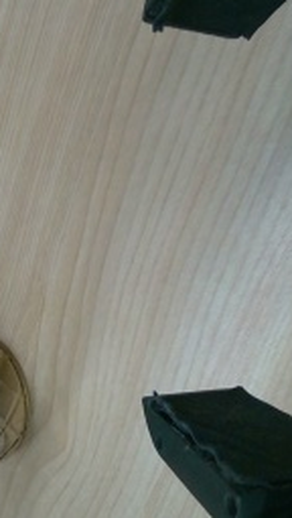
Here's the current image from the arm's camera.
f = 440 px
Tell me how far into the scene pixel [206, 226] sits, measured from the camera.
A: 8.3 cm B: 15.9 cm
B: 15.9 cm
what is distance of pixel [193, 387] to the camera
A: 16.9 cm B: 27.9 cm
A: 16.9 cm
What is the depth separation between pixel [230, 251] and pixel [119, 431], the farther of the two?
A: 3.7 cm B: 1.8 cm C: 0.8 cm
A: 3.7 cm
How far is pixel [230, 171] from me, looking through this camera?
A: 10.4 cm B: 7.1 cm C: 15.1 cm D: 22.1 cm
C: 15.1 cm
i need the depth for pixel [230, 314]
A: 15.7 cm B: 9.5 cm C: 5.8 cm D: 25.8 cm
A: 15.7 cm
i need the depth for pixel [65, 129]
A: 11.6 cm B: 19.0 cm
B: 19.0 cm
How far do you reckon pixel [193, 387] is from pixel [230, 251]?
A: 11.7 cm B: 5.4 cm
B: 5.4 cm
